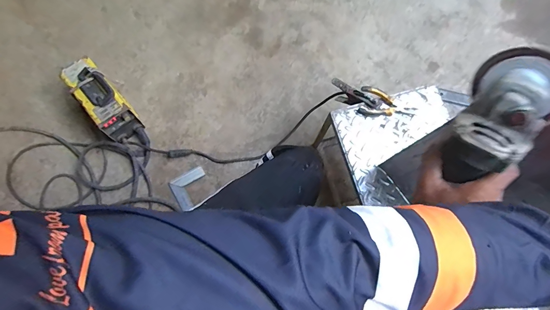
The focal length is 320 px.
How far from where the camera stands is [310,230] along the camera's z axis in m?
0.203

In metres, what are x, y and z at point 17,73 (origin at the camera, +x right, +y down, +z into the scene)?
(-0.843, -0.266, 1.052)

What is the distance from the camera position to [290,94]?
1.161 m

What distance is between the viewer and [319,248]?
199 millimetres

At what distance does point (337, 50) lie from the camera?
1209 millimetres

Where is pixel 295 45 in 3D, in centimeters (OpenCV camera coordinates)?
(7.7, -41.2, 121.2)

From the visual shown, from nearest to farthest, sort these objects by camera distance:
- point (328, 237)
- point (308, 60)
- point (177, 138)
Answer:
point (328, 237), point (177, 138), point (308, 60)

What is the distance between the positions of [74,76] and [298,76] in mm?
715

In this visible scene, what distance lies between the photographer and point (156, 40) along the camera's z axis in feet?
3.816

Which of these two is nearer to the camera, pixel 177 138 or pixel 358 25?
pixel 177 138

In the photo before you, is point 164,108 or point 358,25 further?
point 358,25

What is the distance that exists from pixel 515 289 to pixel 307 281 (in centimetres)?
15.6

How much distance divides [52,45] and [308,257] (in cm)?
130.8

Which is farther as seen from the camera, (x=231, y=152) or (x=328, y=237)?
(x=231, y=152)

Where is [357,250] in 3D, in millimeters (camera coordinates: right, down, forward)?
(52, 60, 201)

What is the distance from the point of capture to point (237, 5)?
4.066 ft

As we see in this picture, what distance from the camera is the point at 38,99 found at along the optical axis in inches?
42.15

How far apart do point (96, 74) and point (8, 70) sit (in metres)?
0.378

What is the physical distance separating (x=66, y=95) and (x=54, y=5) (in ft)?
1.121

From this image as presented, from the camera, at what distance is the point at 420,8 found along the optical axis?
128.4 centimetres

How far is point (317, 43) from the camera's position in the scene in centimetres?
119.9

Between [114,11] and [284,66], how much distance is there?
0.659 m

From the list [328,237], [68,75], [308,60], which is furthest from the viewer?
[308,60]
